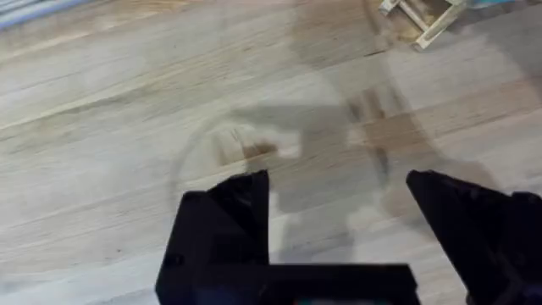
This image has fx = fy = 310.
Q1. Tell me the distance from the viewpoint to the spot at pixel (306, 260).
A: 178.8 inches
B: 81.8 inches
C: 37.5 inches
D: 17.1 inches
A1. D

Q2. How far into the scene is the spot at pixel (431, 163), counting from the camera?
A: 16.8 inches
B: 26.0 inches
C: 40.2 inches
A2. A

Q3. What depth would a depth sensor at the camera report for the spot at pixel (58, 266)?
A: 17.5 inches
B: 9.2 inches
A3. A

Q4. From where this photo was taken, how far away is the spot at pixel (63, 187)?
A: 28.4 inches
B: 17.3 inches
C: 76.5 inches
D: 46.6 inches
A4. B

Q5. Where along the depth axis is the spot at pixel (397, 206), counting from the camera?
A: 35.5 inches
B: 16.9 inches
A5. B

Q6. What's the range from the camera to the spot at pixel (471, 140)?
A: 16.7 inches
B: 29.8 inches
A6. A

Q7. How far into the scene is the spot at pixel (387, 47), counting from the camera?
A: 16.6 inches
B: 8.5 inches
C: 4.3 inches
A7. A

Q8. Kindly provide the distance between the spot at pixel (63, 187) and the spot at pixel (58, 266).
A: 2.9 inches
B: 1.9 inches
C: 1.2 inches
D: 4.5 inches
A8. D

